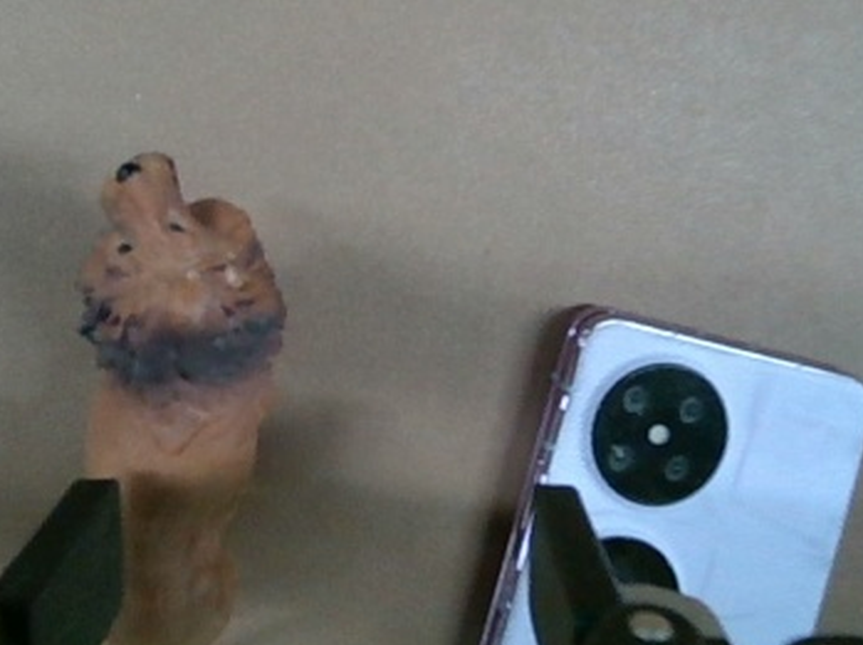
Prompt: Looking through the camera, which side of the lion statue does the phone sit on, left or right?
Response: Right

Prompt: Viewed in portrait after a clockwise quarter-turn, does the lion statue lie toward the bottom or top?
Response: Top

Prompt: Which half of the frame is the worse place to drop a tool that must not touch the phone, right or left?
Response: Right

